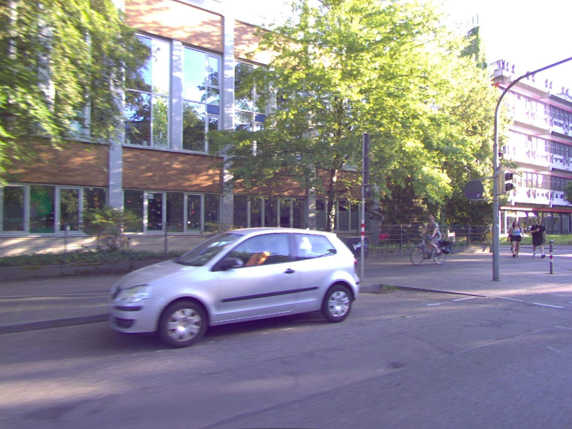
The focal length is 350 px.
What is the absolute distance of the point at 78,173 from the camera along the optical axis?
41.7ft

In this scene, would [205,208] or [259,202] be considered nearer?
[205,208]

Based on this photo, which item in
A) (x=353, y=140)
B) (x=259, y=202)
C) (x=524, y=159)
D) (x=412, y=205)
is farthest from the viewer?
(x=524, y=159)

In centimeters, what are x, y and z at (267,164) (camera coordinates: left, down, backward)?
(55, -141, -1026)

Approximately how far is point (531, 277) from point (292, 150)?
7.95 metres

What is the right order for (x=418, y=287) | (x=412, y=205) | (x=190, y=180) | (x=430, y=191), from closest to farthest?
(x=418, y=287), (x=430, y=191), (x=190, y=180), (x=412, y=205)

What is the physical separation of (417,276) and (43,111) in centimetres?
991

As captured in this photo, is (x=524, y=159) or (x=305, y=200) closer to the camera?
(x=305, y=200)

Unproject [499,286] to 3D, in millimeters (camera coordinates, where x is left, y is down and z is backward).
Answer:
(-5147, 1679, -8554)

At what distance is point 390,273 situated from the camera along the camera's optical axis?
10.3 m

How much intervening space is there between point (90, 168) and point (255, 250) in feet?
32.0

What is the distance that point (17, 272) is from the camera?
8.41m

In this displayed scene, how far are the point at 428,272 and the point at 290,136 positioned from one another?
5.91 metres

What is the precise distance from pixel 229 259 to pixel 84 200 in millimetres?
10638

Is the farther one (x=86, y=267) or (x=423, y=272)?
(x=423, y=272)

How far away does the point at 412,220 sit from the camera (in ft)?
59.6

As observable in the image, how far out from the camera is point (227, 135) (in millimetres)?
11116

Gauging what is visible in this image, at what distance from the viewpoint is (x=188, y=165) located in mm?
14876

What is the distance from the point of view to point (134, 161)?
45.1 ft

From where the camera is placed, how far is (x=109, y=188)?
13.2 meters

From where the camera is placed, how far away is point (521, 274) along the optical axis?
1053 cm

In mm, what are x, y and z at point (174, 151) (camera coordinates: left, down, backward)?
(4613, -2508, -14559)

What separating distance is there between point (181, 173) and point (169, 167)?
0.54 meters
